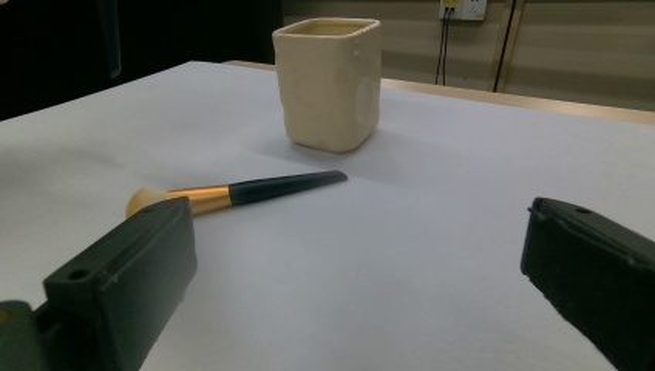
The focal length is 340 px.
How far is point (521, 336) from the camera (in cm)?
16.8
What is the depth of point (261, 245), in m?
0.233
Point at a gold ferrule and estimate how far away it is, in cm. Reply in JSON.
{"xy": [210, 198], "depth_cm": 25.9}
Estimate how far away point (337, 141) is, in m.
0.315
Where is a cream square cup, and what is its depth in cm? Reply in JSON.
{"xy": [328, 50], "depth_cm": 26.8}
